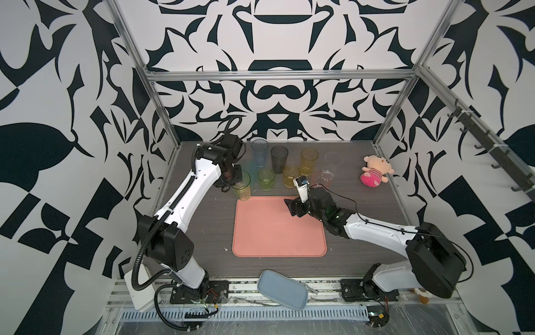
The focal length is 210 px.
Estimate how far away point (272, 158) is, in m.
1.022
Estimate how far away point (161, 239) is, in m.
0.471
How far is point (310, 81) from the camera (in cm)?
100.8
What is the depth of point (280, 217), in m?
0.944
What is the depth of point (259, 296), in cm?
74.8
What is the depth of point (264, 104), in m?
1.102
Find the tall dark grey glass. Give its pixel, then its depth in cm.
(279, 154), 102.0 cm
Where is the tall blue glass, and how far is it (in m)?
(259, 146), 1.066 m
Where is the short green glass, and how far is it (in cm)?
(265, 176), 105.1 cm
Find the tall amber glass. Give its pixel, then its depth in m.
(309, 155), 1.004 m
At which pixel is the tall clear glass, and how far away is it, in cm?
(332, 160), 98.2 cm
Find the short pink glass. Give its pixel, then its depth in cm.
(319, 179), 103.2 cm
